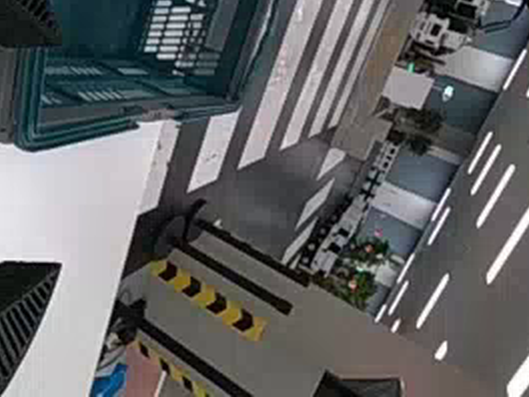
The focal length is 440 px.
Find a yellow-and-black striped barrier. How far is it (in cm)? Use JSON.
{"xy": [203, 295], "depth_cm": 266.5}
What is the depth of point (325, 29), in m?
3.788
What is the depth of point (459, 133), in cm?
1278.6
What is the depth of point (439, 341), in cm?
639.2
